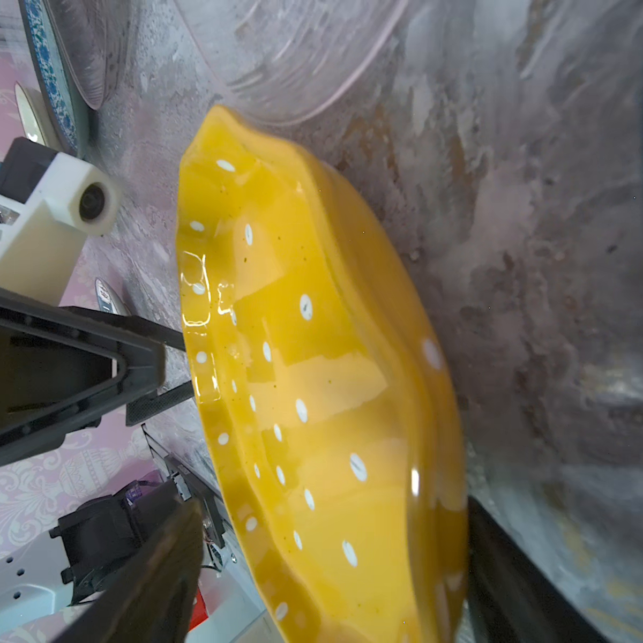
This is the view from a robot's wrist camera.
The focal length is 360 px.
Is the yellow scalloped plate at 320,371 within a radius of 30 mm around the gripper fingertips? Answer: no
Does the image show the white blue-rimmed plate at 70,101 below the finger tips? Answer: no
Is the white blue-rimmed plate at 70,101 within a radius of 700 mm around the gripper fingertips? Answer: yes
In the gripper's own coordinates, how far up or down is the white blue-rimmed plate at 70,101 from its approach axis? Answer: 101 mm up
